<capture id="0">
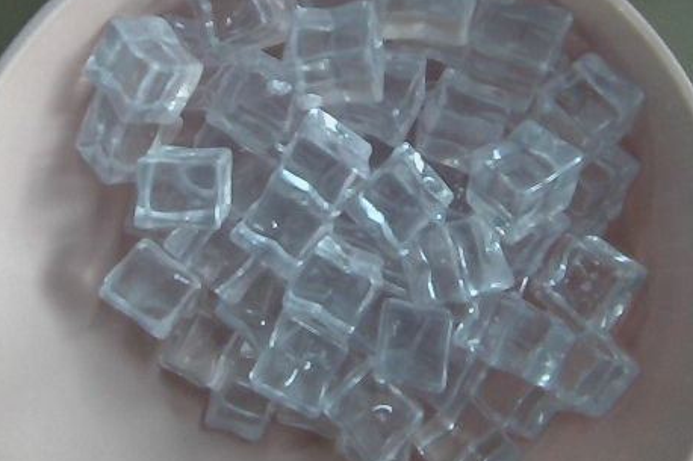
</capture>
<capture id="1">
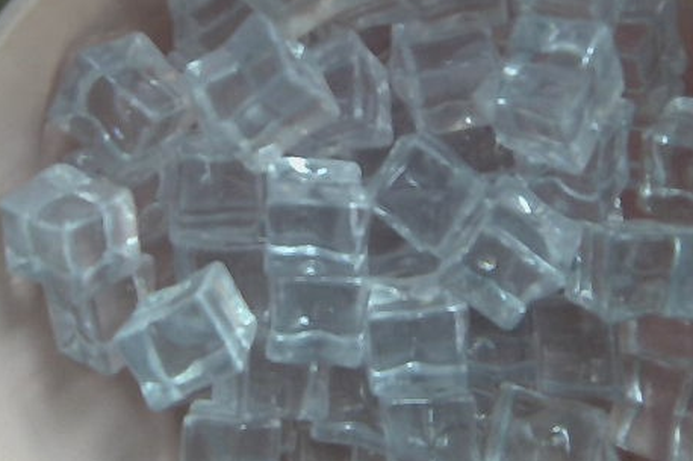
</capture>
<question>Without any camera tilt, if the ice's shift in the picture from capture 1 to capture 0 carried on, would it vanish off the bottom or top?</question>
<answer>top</answer>
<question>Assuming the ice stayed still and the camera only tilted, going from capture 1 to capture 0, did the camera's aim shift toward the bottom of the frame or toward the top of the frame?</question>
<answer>toward the bottom of the frame</answer>
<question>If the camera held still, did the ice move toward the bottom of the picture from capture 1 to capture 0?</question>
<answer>no</answer>
